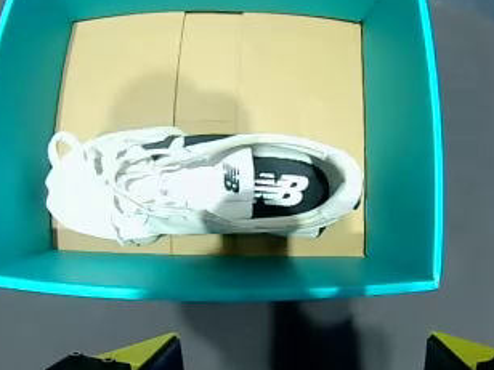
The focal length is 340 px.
Question: Set the gripper width for the shoe at (133, 186): how wide is it?
1) 3 centimetres
2) 7 centimetres
3) 15 centimetres
Answer: 2)

